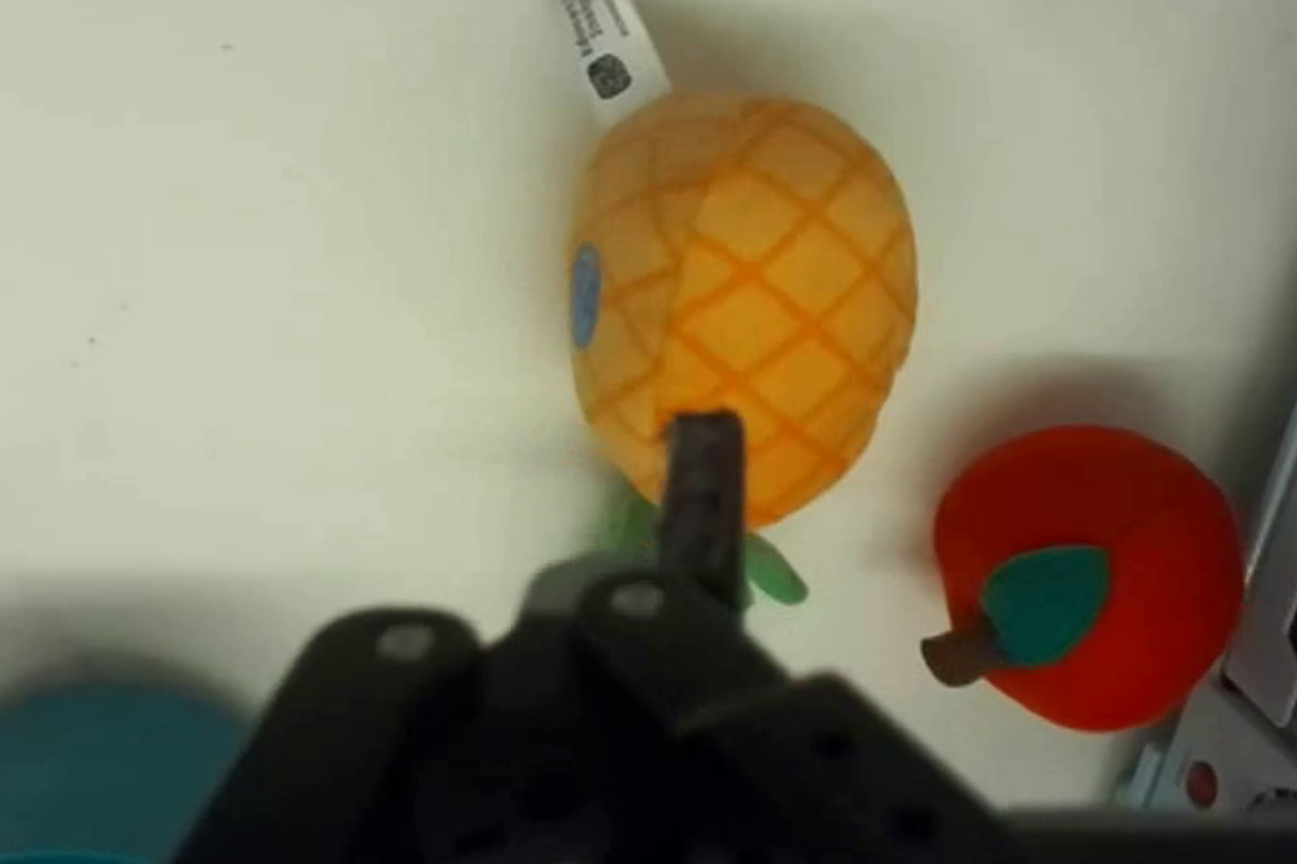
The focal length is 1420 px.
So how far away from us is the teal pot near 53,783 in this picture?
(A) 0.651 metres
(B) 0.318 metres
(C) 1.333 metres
B
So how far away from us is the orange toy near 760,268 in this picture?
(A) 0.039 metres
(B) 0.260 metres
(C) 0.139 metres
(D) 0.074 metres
B
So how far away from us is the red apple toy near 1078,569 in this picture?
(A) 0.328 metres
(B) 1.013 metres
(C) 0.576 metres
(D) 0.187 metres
A
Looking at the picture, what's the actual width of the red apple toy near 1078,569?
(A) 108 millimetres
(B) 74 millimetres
B
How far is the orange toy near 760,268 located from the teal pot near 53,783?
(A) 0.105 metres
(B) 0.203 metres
B
